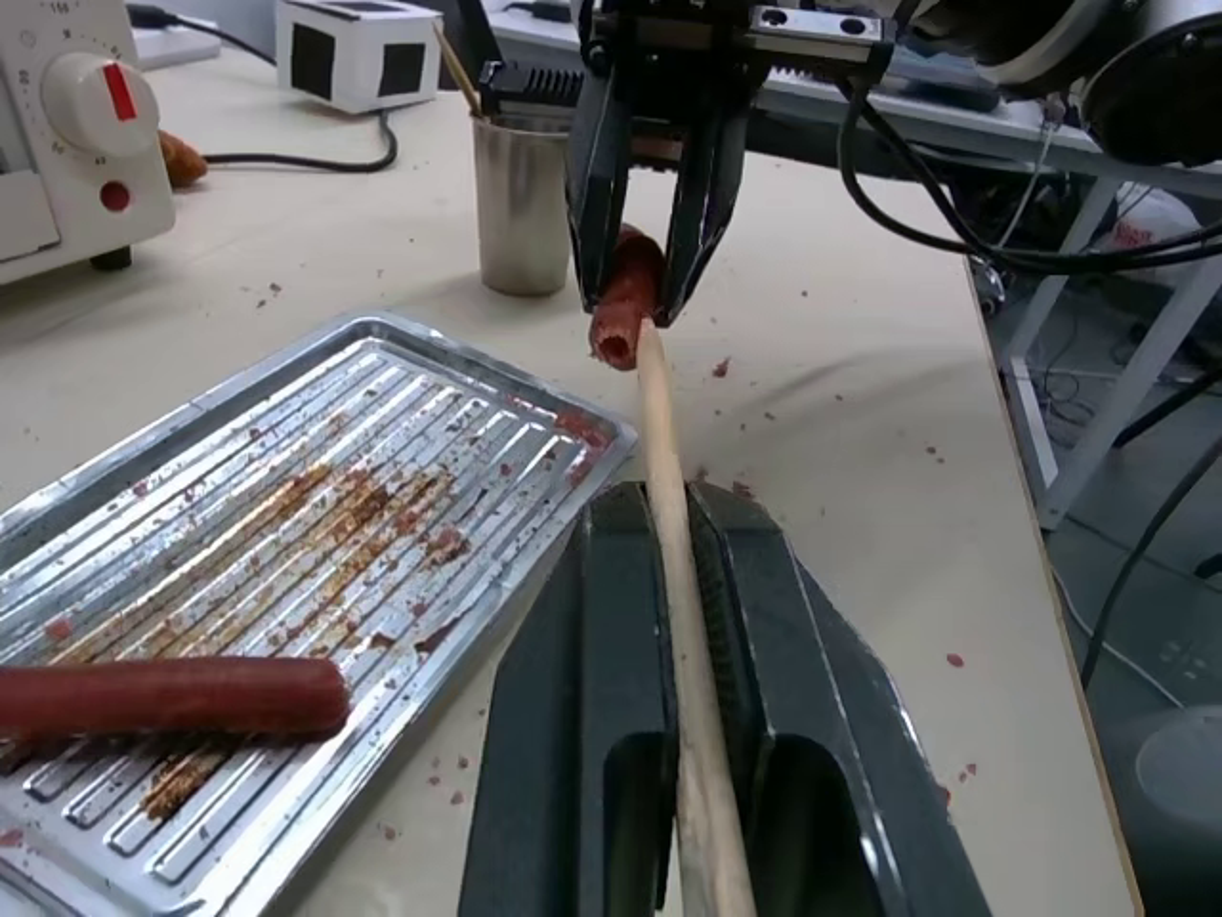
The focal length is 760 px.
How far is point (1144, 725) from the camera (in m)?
0.379
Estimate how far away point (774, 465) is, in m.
0.302
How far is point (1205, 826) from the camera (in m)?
0.330
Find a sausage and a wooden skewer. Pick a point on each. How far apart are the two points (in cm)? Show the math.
Sausage: pixel (243, 696), depth: about 17.7 cm
Wooden skewer: pixel (711, 831), depth: about 6.2 cm
Offset in the image plane: about 9.8 cm
Depth offset = 17.7 - 6.2 = 11.5 cm
Total distance = sqrt(offset in the image plane^2 + depth offset^2) = sqrt(9.8^2 + 11.5^2) = 15.1 cm
